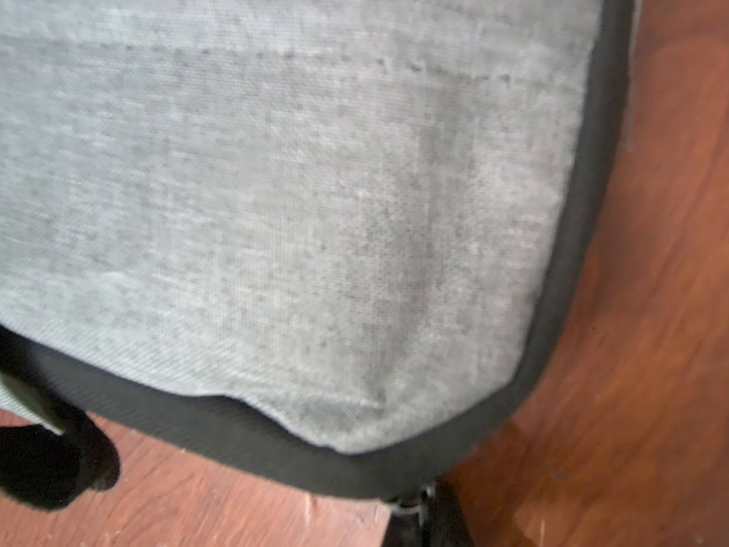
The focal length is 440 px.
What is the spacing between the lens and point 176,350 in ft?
0.282

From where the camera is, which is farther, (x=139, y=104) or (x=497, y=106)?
(x=139, y=104)

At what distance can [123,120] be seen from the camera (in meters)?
0.089

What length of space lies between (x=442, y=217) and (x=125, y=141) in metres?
0.061

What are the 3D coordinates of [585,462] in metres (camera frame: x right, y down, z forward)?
(0.042, 0.034, 0.077)

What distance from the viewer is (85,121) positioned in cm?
9.2

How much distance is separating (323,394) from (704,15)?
8.6cm

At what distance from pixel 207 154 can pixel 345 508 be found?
0.254 feet

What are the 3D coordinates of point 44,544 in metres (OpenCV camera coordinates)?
(-0.103, 0.083, 0.165)

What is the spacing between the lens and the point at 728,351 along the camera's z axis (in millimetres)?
65

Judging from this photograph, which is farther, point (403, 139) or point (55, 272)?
point (55, 272)

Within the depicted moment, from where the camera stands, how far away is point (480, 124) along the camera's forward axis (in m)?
0.064

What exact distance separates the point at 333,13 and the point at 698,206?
0.216ft

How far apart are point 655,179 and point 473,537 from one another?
75 mm

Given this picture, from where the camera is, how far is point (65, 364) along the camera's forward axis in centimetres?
9.8

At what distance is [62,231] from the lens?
9.5 centimetres

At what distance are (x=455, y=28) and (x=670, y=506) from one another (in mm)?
84

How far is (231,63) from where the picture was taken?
78 mm

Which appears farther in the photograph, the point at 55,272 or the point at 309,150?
the point at 55,272

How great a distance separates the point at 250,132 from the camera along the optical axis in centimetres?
7.7

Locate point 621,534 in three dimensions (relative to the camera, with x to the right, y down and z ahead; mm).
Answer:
(48, 45, 75)
